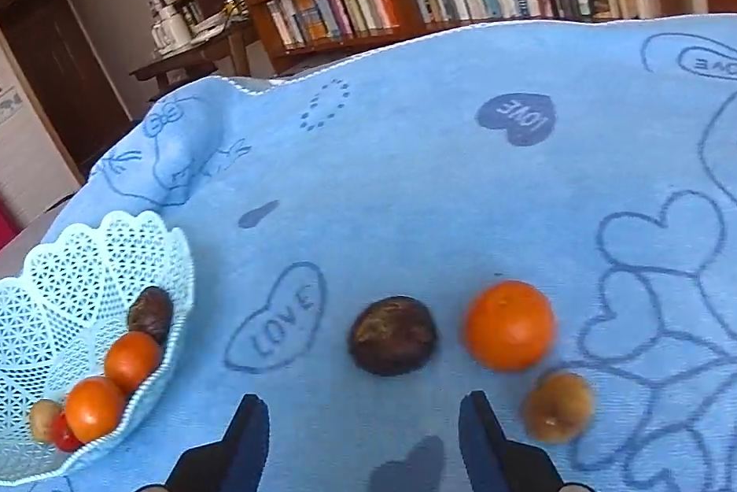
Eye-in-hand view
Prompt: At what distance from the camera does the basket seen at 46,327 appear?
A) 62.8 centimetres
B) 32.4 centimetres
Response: B

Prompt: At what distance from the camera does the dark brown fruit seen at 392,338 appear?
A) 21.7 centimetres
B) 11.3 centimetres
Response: A

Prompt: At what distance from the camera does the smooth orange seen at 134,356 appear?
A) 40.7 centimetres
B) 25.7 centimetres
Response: B

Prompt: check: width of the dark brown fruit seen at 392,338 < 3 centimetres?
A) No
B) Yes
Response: A

